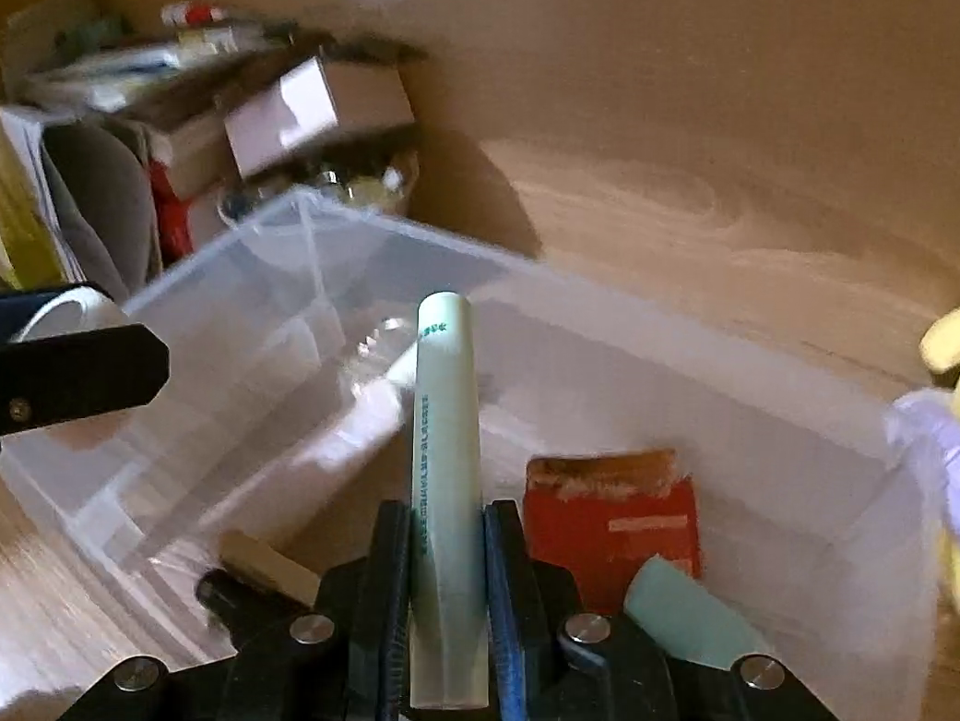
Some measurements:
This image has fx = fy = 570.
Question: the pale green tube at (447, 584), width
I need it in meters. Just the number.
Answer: 0.014

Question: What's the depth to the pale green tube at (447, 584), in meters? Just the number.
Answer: 0.105

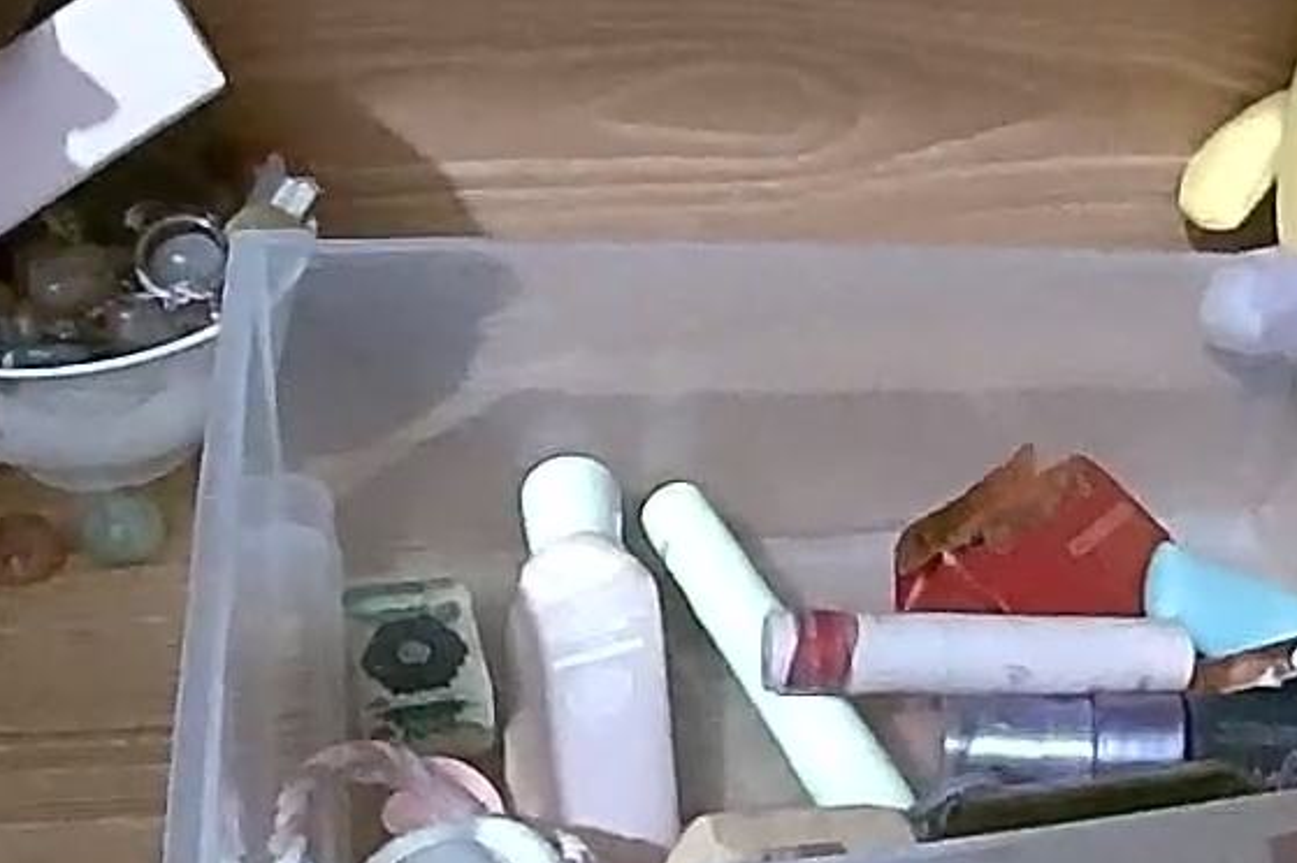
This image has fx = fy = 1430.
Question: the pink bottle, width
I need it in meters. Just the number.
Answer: 0.029

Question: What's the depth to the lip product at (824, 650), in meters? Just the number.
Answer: 0.252

